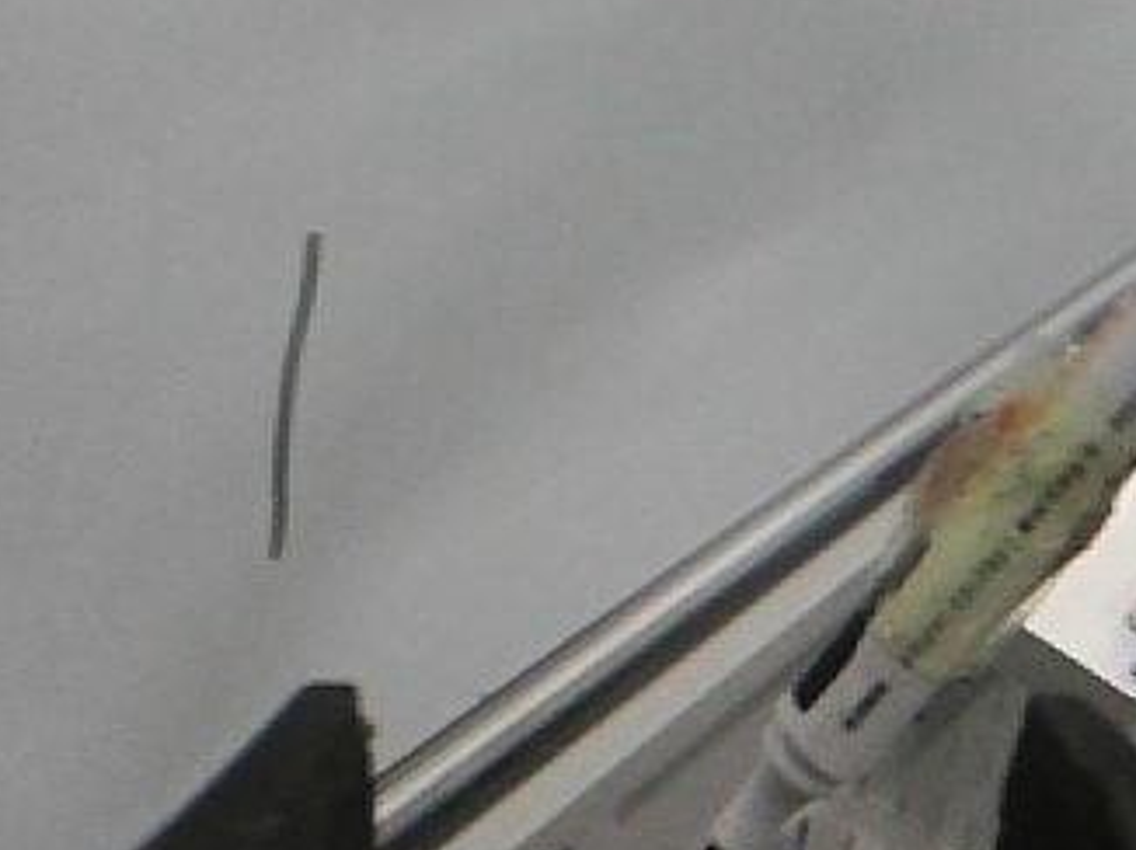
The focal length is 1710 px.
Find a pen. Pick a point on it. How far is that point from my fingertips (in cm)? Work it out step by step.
Where the fingertips would meet: at (693, 809), depth ≈ 11.6 cm
Pen: at (1033, 496), depth ≈ 21.2 cm
Ahead = object depth − fingertip depth = 21.2 − 11.6 = 9.6 cm
Right of the fingertips ≈ 4.2 cm
Down from the fingertips ≈ -1.1 cm
Total distance = √(ahead² + right² + down²) = √(9.6² + 4.2² + (-1.1)²) = 10.5 cm
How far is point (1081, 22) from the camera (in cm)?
50.0
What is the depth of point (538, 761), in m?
0.445
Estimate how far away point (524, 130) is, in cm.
32.2
